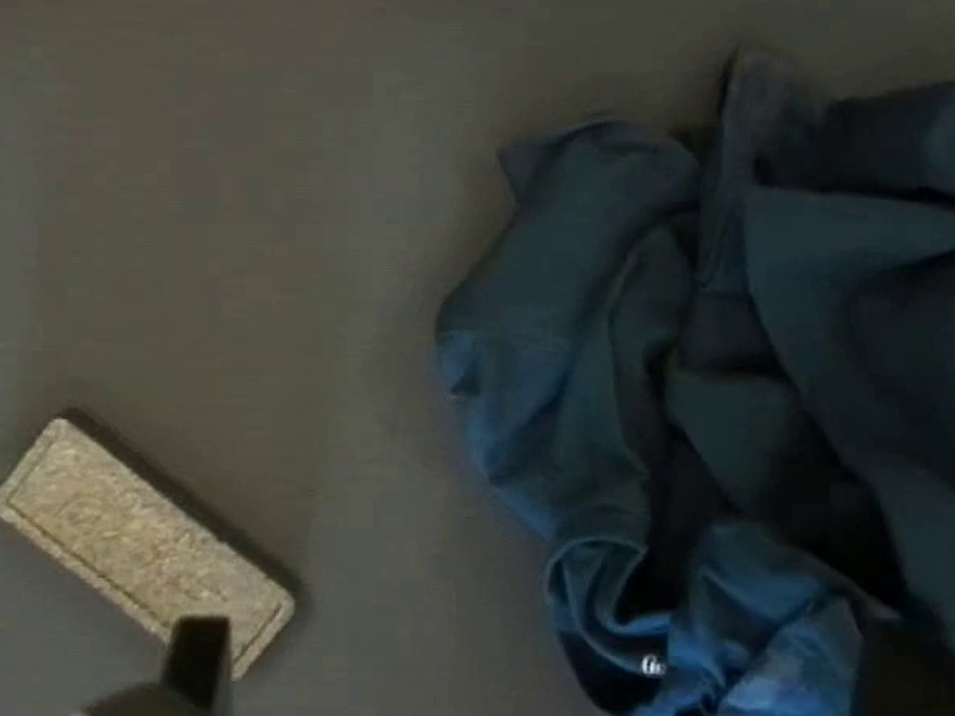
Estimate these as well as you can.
What is the longest measurement of the rectangular eraser?
Options: 0.474 m | 0.068 m | 0.130 m | 0.249 m

0.130 m

Is the rectangular eraser more than 0.04 m in width?
Options: Yes | No

Yes

The dark blue clothes and the rectangular eraser: which is further from the camera?
Options: the dark blue clothes | the rectangular eraser

the rectangular eraser

